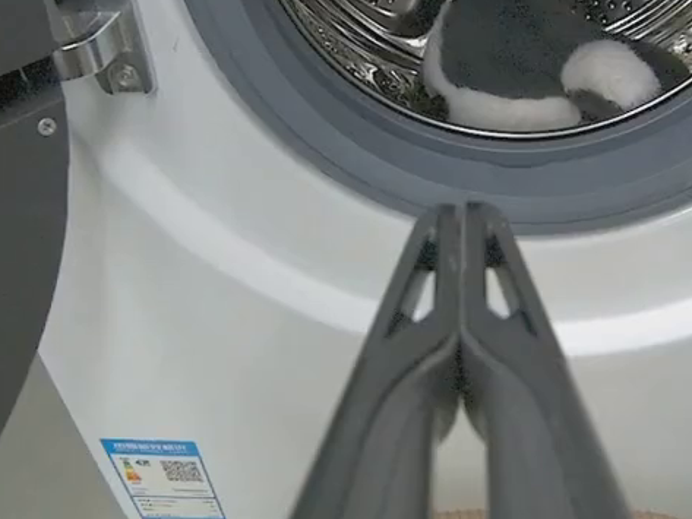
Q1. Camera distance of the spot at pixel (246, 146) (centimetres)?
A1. 39.2 centimetres.

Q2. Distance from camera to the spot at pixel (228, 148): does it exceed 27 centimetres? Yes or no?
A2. Yes.

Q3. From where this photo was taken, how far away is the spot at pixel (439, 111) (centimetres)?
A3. 52.6 centimetres.

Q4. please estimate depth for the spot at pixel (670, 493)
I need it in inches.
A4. 20.2 inches.

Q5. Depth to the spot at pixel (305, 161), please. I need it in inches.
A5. 15.5 inches.

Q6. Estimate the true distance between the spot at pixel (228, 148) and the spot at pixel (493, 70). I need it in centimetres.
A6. 22.2 centimetres.

